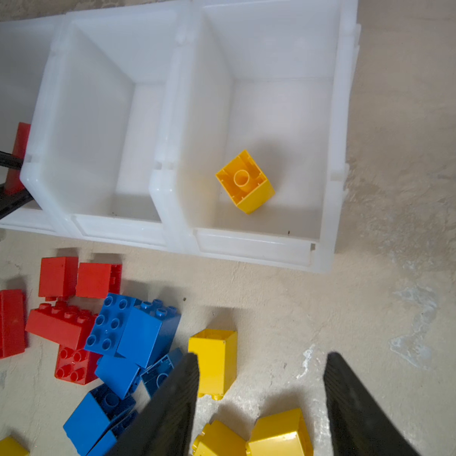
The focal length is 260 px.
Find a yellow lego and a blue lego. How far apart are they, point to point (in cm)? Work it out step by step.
Yellow lego: at (244, 181), depth ≈ 21.1 cm
Blue lego: at (148, 336), depth ≈ 21.8 cm
Offset across the image ≈ 14.7 cm
Depth offset = 21.8 − 21.1 = 0.7 cm
Total distance = √(offset across the image² + depth offset²) = √(14.7² + 0.7²) = 14.7 cm
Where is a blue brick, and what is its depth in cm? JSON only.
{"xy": [158, 371], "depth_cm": 23.1}
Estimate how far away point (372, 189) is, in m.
0.22
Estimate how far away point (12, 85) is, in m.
0.28
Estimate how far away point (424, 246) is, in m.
0.21
